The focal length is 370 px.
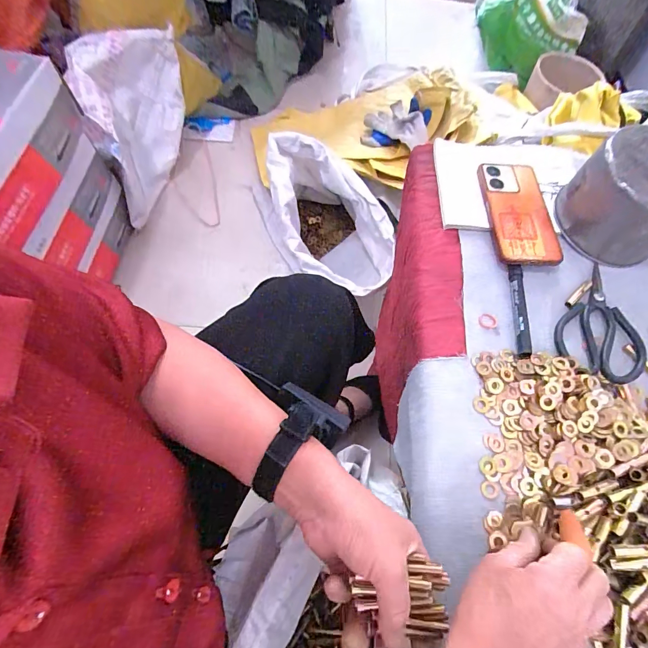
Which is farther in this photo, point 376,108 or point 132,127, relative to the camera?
point 376,108

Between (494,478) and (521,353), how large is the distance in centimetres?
13.3

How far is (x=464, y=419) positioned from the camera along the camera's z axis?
0.361 m

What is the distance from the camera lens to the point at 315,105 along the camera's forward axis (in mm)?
1109

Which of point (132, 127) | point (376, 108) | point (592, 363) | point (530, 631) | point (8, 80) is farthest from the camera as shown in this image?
point (376, 108)

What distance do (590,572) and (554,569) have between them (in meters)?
0.039

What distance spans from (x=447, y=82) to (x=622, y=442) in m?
0.934

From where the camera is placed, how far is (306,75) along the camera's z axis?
3.496 feet

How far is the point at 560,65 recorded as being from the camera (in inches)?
40.81

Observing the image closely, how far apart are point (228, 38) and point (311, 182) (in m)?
0.497

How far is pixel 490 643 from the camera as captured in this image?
0.227 meters

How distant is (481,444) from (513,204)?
295 mm

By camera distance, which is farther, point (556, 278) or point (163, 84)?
point (163, 84)

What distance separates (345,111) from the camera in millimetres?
1008

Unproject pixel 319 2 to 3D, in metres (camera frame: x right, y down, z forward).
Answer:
(-0.001, -0.742, 0.916)

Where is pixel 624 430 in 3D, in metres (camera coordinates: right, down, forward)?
(0.293, 0.104, 0.331)

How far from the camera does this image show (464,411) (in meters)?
0.365

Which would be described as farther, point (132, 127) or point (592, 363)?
point (132, 127)

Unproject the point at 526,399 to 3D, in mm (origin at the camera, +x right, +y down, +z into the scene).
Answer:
(210, 78, 362)

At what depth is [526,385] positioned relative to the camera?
36.8 cm

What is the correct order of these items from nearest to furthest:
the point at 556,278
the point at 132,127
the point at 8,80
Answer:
the point at 556,278 → the point at 8,80 → the point at 132,127

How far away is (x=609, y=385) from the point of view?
0.359 meters

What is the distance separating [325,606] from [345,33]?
133.7 centimetres
